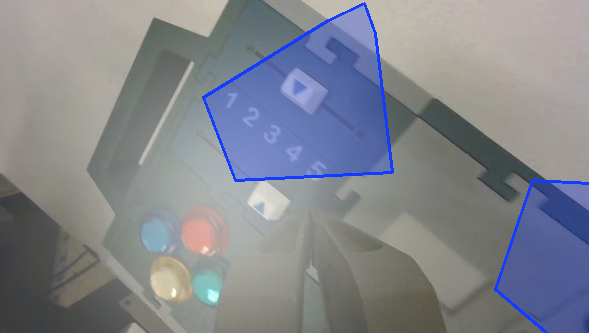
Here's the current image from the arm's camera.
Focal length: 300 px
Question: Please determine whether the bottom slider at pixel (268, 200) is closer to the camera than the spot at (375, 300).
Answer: no

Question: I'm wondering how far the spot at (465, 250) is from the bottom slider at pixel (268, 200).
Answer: 3.8 inches

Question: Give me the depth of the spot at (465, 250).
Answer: 5.4 inches

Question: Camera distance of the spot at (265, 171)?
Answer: 6.3 inches

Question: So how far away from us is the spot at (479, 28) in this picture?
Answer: 7.5 inches

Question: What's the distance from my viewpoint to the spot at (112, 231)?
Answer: 8.1 inches

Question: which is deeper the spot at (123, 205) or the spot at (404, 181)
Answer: the spot at (123, 205)

